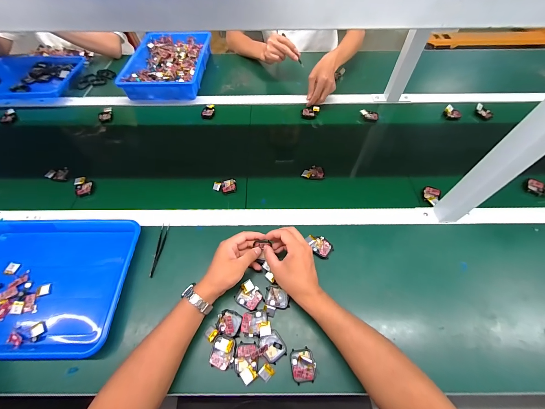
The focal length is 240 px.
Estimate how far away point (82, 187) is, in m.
0.59
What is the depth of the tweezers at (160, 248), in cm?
51.4
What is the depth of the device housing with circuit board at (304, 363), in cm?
39.5
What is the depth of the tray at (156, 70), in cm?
87.6
